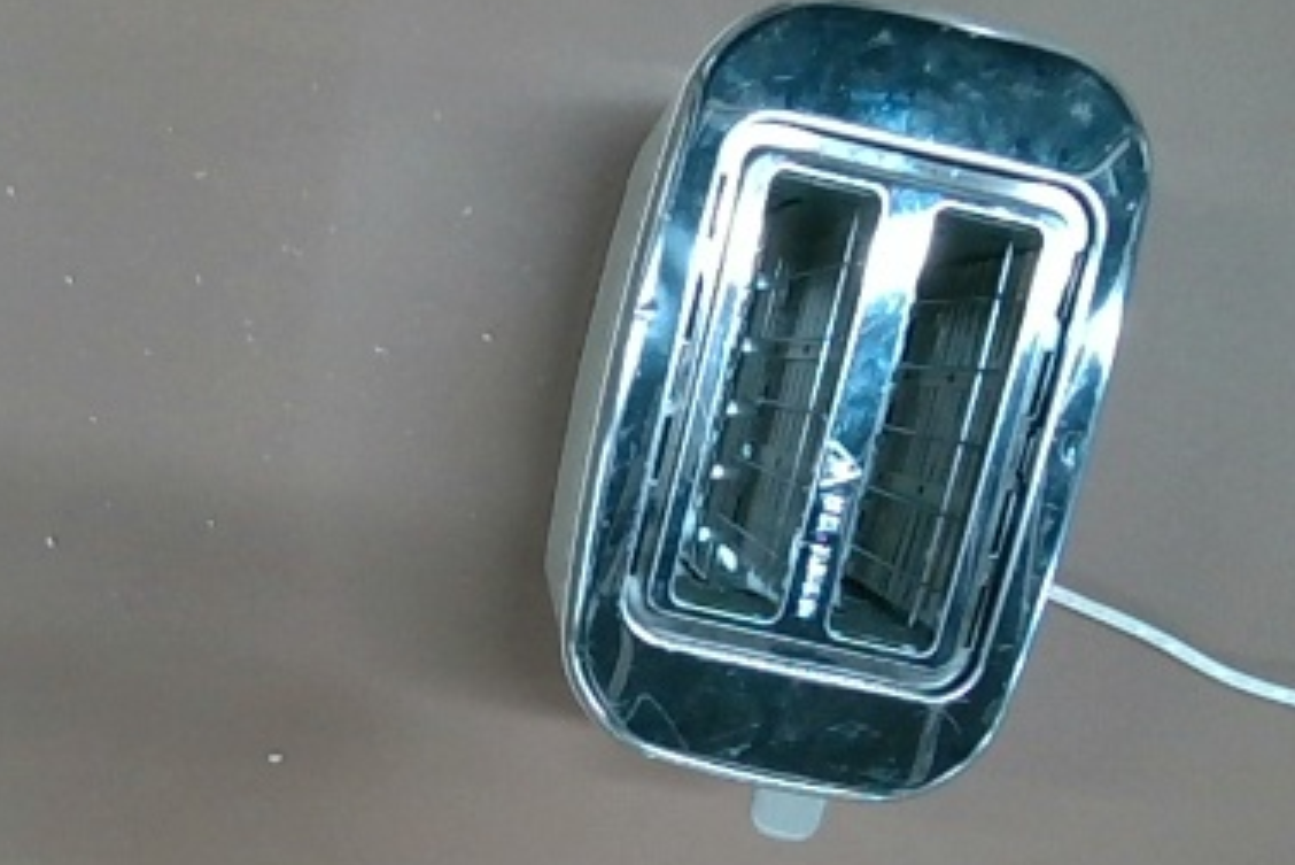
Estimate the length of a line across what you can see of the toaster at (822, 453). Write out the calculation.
True size ≈ 24.0 cm
Edge pixels: (742, 775), (931, 20)
Size in pixels = √((931 - 742)² + (775 - 20)²) = 778 px
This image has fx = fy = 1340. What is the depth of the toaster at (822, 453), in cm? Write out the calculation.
Depth = focal length · true size / size in pixels = 1340 · 24.0 / 778 = 41.3 cm
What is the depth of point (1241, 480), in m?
0.59
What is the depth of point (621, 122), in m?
0.57
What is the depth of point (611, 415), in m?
0.42
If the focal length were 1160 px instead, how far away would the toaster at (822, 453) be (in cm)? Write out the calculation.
Depth = focal length · true size / size in pixels = 1160 · 24.0 / 778 = 35.8 cm
